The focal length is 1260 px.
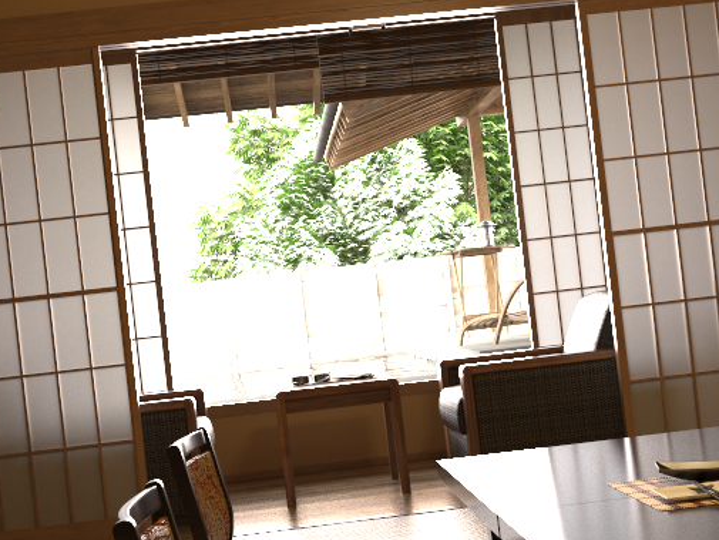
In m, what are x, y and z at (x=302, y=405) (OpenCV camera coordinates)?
(-0.25, 0.59, 5.47)

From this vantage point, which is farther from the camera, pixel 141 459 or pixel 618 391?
pixel 618 391

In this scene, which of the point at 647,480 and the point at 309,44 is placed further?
the point at 309,44

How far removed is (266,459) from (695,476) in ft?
13.2

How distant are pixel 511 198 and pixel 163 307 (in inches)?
547

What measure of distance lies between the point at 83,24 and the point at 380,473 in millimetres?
2620

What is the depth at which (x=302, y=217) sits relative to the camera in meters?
17.0

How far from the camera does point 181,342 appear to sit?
12.6m

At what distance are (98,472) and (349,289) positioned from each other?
5381 mm

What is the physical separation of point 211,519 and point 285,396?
2.22 m

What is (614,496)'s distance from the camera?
2.68 m

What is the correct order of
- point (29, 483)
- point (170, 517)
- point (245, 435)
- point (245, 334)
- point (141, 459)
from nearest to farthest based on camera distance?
point (170, 517)
point (141, 459)
point (245, 435)
point (29, 483)
point (245, 334)

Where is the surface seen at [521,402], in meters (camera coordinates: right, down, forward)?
(0.68, 0.56, 5.30)

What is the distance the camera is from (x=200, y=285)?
41.4 feet

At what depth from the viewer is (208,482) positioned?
330cm

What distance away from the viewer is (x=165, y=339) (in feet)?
21.4

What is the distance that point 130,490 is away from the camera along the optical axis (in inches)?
300

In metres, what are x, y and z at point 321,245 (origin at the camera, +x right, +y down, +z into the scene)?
(-0.51, -0.31, 16.57)

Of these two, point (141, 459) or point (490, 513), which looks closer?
point (490, 513)

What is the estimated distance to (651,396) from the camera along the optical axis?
7.73 m

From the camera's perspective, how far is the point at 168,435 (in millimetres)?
5201

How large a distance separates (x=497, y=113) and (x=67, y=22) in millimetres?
6895

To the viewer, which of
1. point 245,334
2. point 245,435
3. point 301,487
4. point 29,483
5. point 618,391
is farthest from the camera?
point 245,334
